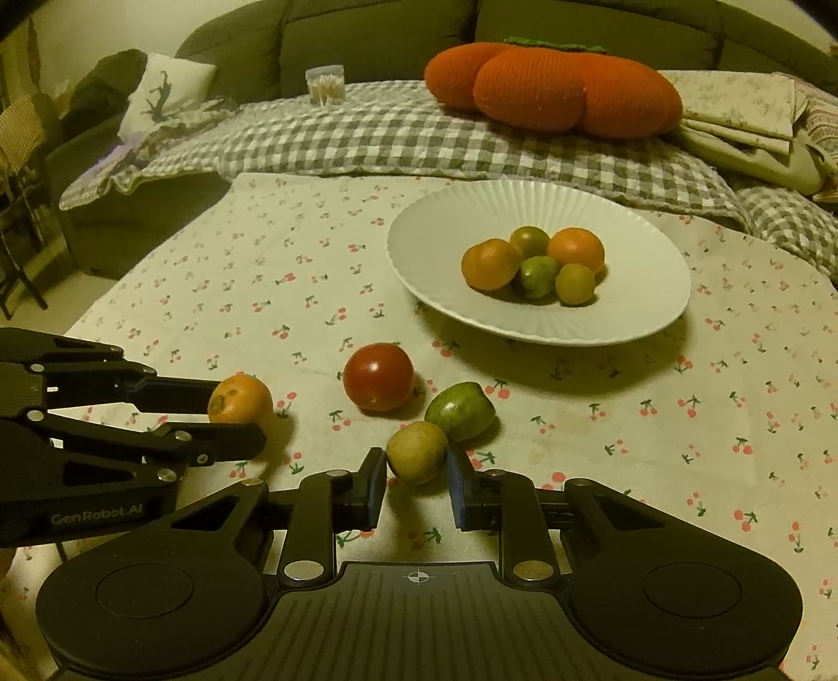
Input: Measuring sideways from the white plate at (644, 289), which edge of the frame, left or right, could a ruler reach in the shortest distance?
Output: Right.
Input: Suppose the image is mirrored so that its left and right trade places. Is the white cushion at (173, 84) then on the right or left side?
Output: Right.
